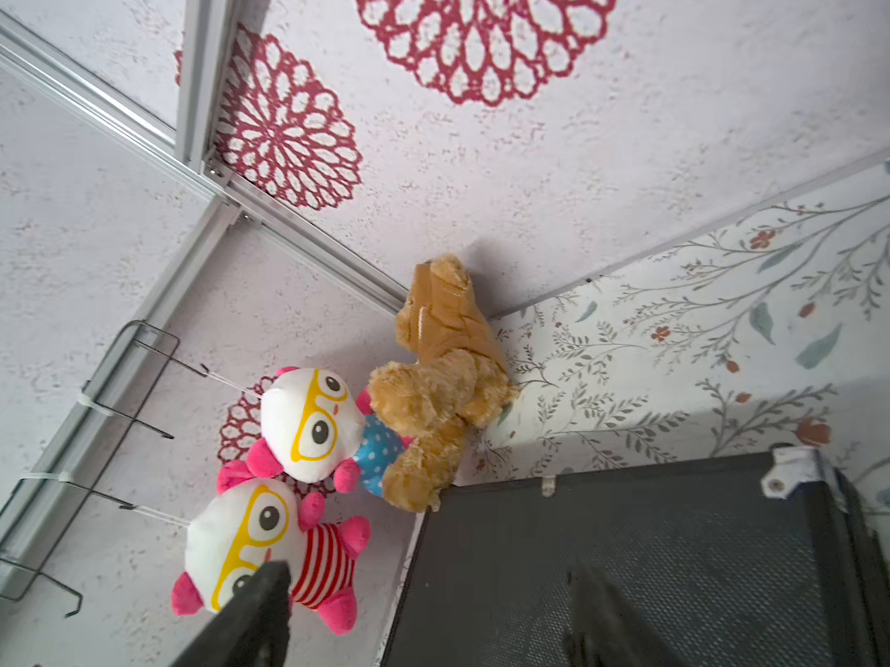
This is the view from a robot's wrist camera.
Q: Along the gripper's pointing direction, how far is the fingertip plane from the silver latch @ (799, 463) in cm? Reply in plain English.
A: About 8.3 centimetres, forward only.
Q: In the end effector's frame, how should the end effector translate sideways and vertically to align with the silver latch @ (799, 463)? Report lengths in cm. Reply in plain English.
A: It's 16.4 centimetres right and 3.6 centimetres down.
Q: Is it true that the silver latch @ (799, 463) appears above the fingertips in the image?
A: Yes.
